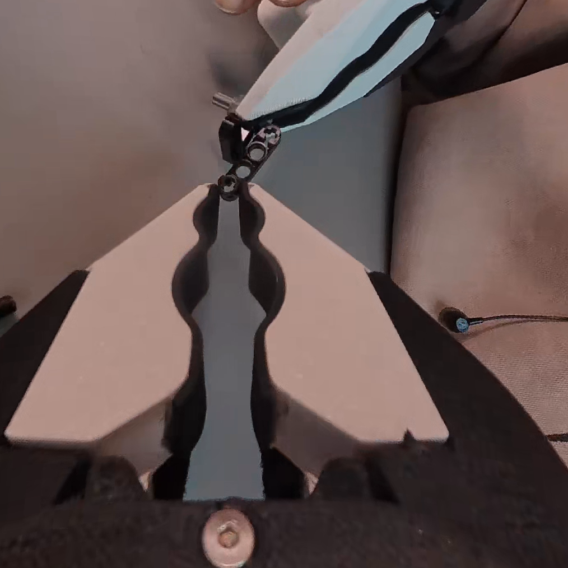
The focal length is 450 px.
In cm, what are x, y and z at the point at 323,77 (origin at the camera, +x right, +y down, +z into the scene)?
(1.3, -7.1, 14.6)

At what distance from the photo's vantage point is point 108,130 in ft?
0.45

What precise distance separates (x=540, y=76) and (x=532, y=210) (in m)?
0.09

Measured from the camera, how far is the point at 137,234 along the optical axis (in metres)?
0.10

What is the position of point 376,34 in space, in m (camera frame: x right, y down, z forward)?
(0.031, -0.087, 0.149)

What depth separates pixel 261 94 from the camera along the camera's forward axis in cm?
14.3

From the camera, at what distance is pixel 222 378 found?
170 millimetres

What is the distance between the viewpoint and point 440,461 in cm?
6.8

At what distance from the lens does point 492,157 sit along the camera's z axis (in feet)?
0.93

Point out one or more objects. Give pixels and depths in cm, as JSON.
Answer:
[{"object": "grey pin", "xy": [220, 98], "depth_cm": 15.4}, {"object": "small straight black beam", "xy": [235, 174], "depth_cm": 14.8}]

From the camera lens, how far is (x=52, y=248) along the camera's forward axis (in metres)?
0.12

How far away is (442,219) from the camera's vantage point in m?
0.28

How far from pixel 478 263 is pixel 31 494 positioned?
0.26 metres
